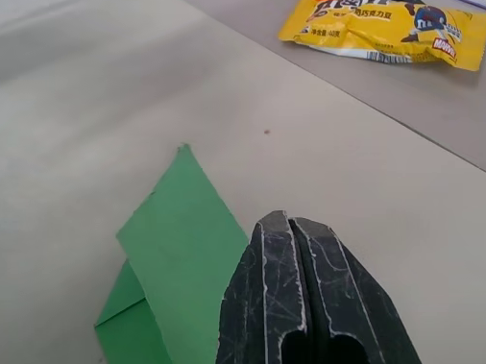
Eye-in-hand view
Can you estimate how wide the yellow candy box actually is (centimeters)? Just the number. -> 4.6
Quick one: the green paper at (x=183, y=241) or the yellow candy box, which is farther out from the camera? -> yellow candy box
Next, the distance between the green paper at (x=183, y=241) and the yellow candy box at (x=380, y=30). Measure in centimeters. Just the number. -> 20.0
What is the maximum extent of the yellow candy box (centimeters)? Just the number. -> 14.3
